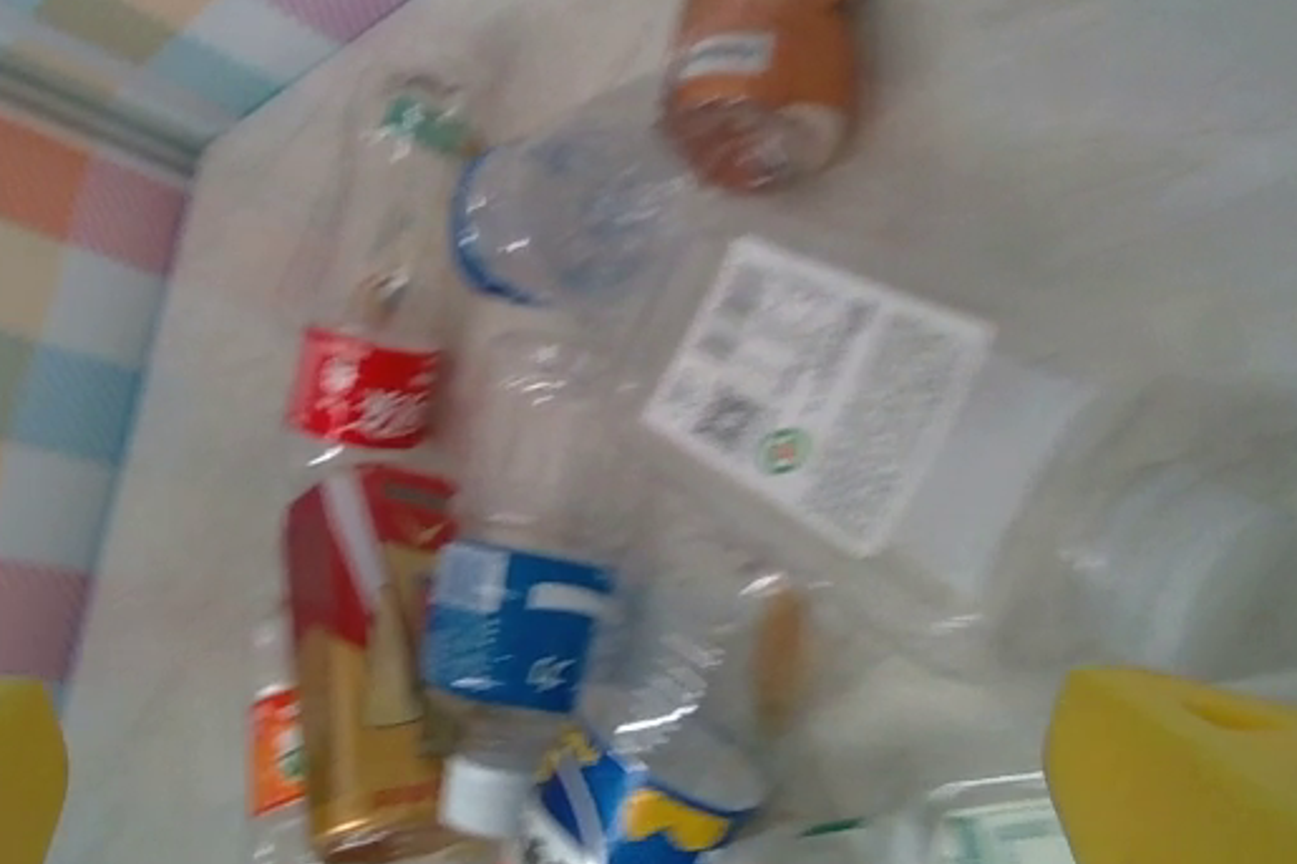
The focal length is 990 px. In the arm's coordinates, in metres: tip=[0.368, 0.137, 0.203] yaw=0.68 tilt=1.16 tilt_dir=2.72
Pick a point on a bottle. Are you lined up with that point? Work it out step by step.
Bottle: at (761, 46)
Going straight down, the gripper lands at: (1196, 809)
Error right in the picture ~ -0.041 m
Error up in the picture ~ 0.209 m
Picture right, in the arm's axes = (cos(yaw), sin(yaw)) = (cos(0.68), sin(0.68)) = (0.778, 0.629)
Picture up, in the arm's axes = (-sin(yaw), cos(yaw)) = (-0.629, 0.778)
Move = error right * picture right + error up * picture up = -0.041 * (0.778, 0.629) + 0.209 * (-0.629, 0.778) = (-0.163, 0.137) m
Goal = tip + move = (0.368, 0.137) + (-0.163, 0.137) = (0.205, 0.274) m
Length of the move = sqrt((-0.163)**2 + 0.137**2) = 0.213 m
Lined up (within 0.02 m)? 0.213 >= 0.02, so no
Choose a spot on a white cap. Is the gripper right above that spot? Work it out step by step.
White cap: at (482, 789)
Going straight down, the gripper lands at: (1196, 809)
Error right in the picture ~ -0.184 m
Error up in the picture ~ 0.013 m
Picture right, in the arm's axes = (cos(yaw), sin(yaw)) = (cos(0.68), sin(0.68)) = (0.778, 0.629)
Picture up, in the arm's axes = (-sin(yaw), cos(yaw)) = (-0.629, 0.778)
Move = error right * picture right + error up * picture up = -0.184 * (0.778, 0.629) + 0.013 * (-0.629, 0.778) = (-0.151, -0.106) m
Goal = tip + move = (0.368, 0.137) + (-0.151, -0.106) = (0.217, 0.031) m
Length of the move = sqrt((-0.151)**2 + (-0.106)**2) = 0.184 m
Lined up (within 0.02 m)? 0.184 >= 0.02, so no
